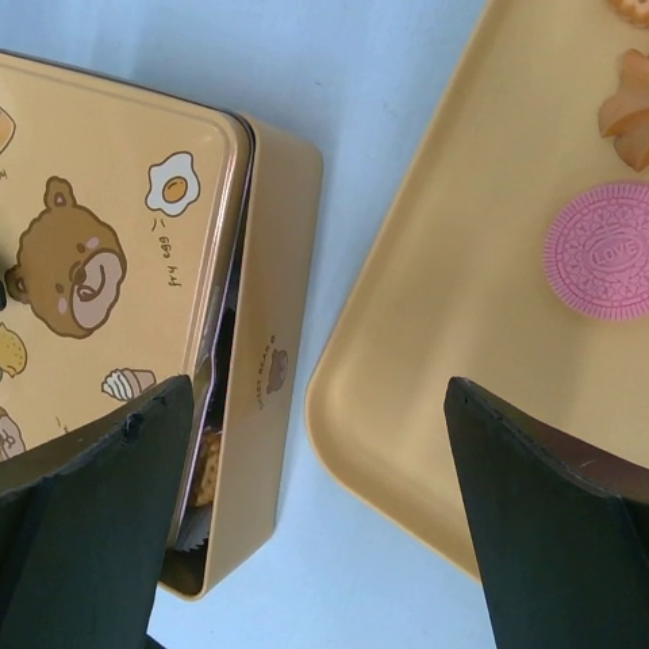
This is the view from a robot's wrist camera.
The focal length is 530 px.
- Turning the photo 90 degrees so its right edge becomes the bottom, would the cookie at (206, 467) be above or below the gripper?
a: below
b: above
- b
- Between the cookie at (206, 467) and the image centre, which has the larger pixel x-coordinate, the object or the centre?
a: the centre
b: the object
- a
